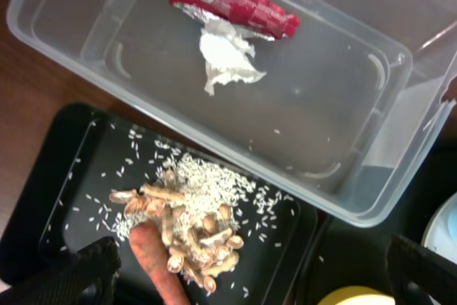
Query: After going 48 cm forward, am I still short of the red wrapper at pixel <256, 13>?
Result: No
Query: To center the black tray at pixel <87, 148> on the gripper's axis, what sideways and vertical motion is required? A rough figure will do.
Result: Move 18 cm left and 6 cm down.
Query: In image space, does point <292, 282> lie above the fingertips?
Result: No.
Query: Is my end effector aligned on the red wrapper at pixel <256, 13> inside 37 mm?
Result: No
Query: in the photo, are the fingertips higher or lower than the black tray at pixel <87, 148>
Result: In the photo, the fingertips appear lower than the black tray at pixel <87, 148>.
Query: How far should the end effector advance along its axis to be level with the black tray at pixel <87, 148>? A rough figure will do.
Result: Close to 20 cm.
